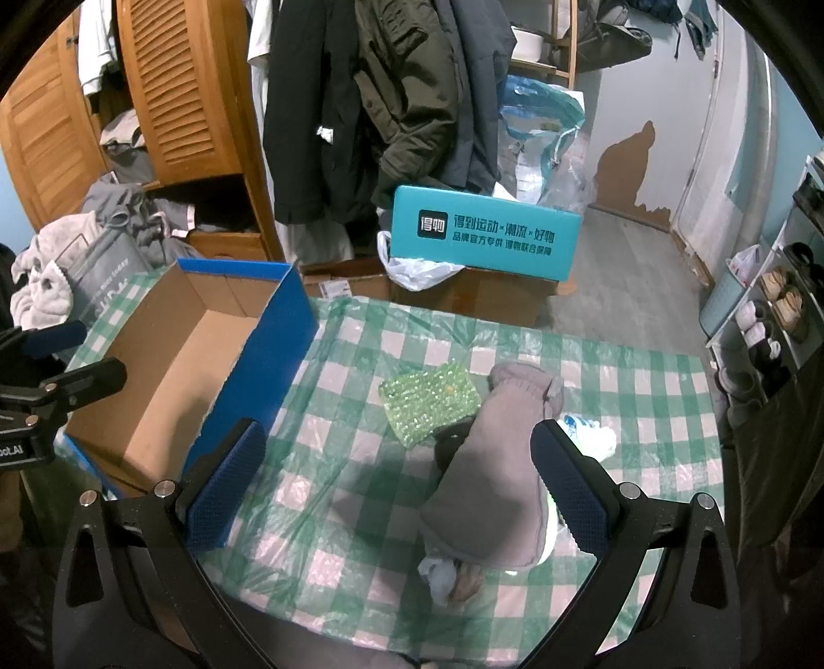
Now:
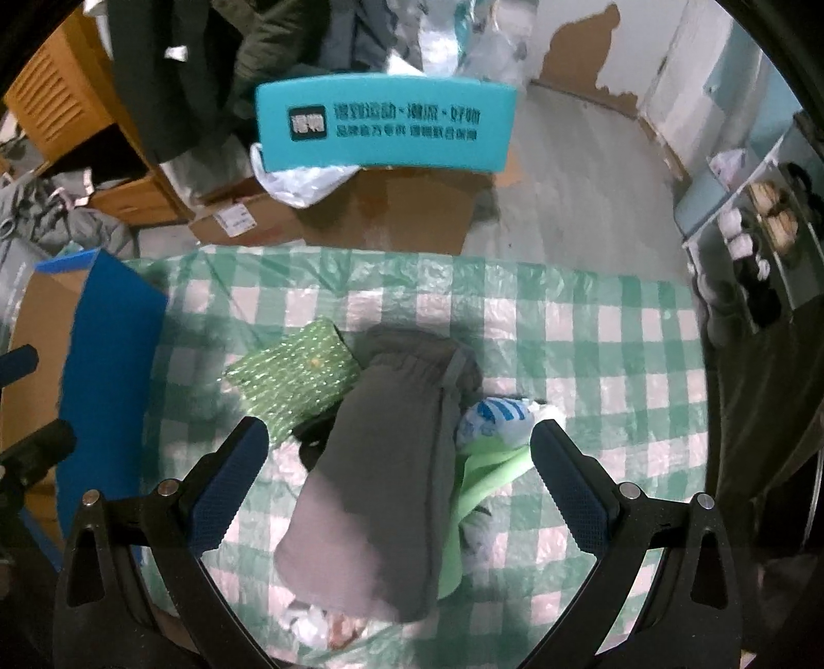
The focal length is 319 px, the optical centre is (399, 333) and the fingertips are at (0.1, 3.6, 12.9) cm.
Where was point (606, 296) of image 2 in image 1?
[639, 363]
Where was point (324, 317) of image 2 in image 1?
[456, 360]
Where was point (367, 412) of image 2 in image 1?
[503, 410]
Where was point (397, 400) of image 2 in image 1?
[519, 406]
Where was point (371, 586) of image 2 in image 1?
[501, 537]
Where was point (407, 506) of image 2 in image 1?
[525, 477]
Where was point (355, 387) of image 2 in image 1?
[485, 401]
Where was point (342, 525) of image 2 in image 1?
[483, 486]
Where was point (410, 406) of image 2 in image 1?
[527, 411]
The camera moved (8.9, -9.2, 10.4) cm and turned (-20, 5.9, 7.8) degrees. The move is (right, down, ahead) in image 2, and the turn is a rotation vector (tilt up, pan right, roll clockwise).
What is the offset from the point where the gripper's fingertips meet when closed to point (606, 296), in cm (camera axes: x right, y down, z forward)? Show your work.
In image 1: (639, 363)
Lens distortion: too large to triangulate
Estimated depth: about 26.6 cm
Right of the camera: about 20.6 cm
Down from the camera: about -3.6 cm
From the fingertips = (right, down, depth) - fingertips = (20.6, -3.6, 26.6) - (0.1, 3.6, 12.9) = (20.5, -7.2, 13.7) cm
Would the fingertips close on that exact spot? no
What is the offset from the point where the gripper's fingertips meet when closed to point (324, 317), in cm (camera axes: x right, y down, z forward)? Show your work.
In image 1: (456, 360)
Lens distortion: small
Corrected for the turn = (456, 360) rotated by (20, -5.9, -7.8) degrees = (419, 241)
Shift in x = 419 - 324 = 95 px
Pixels from centre = 419 - 399 = 20 px
Depth = (focal length * move right - pixels from centre * move ahead) / shift = (319 * 8.9 - 20 * 10.4) / 95 = (2839.1 - 208) / 95 = 2631.1 / 95 = 27.7 cm
Right of the camera = (x - centre x) * depth / focal length = (324 - 399) * 27.7 / 319 = -6.5 cm
Down from the camera = (y - centre y) * depth / focal length = (317 - 333) * 27.7 / 319 = -1.4 cm
From the fingertips = (right, down, depth) - fingertips = (-6.5, -1.4, 27.7) - (0.1, 3.6, 12.9) = (-6.6, -5.0, 14.8) cm
Would the fingertips close on that exact spot? no
